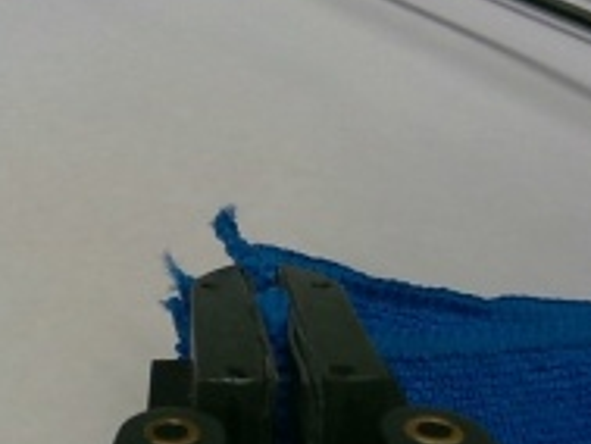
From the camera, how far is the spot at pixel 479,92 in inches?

~8.8in.

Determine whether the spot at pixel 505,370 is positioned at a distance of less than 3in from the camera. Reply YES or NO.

NO.

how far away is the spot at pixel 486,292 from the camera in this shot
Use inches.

~7.0in.

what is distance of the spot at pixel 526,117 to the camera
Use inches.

~8.5in.

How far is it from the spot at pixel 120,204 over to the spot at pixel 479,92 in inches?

~4.6in.

